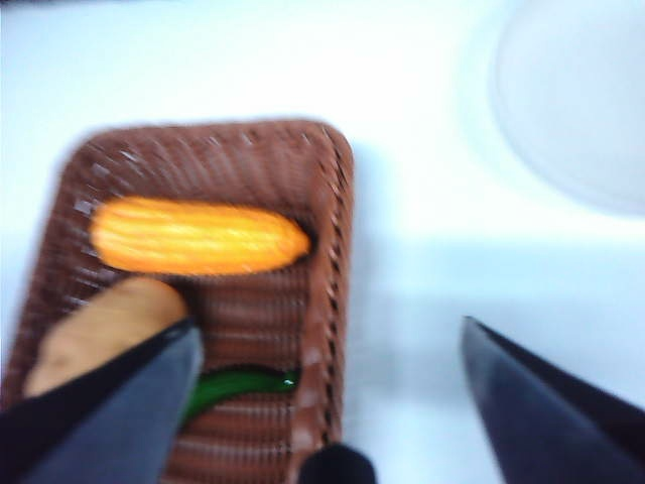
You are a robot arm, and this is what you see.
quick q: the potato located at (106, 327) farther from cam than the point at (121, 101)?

no

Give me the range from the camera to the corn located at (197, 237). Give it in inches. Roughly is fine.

11 inches

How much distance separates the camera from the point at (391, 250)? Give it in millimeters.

305 millimeters

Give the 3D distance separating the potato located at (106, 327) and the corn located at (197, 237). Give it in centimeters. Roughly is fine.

7 centimeters

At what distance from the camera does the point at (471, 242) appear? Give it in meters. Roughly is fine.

0.30 meters

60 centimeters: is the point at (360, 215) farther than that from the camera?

no

